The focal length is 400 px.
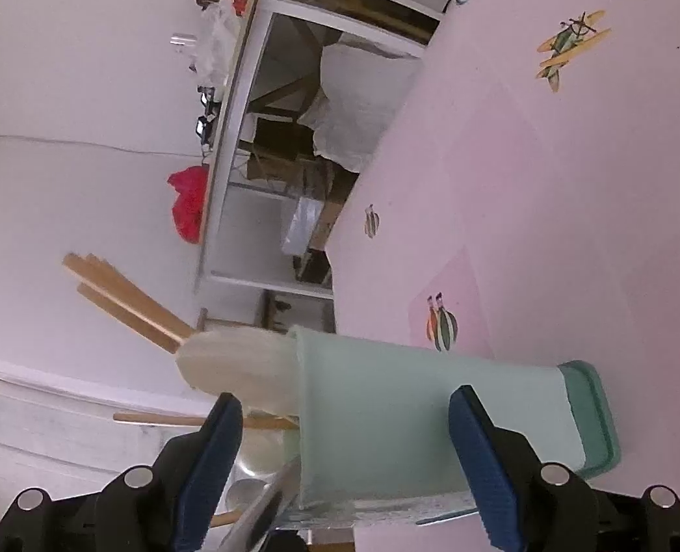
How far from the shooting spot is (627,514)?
0.190ft

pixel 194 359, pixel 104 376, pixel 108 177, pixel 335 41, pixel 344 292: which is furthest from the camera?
pixel 108 177

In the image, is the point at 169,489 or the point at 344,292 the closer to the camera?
the point at 169,489

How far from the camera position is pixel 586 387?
0.496ft

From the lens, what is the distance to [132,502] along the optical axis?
6.1 cm

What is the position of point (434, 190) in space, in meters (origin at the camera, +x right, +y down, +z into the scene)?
(0.086, -0.078, 0.355)

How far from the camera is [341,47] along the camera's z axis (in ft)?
4.356

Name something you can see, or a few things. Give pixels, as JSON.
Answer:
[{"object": "flat steel handle", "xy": [249, 527]}]

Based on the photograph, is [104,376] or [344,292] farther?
[104,376]

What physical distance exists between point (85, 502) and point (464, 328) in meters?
0.259

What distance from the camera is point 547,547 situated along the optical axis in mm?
50

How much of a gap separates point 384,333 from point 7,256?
8.221ft

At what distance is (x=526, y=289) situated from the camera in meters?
0.222

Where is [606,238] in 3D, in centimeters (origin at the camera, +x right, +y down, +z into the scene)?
(13.4, -2.0, 16.8)

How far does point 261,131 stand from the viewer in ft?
6.762

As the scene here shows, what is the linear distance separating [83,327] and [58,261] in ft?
1.583

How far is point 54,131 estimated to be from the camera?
226.3 cm

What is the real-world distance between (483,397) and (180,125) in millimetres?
2705
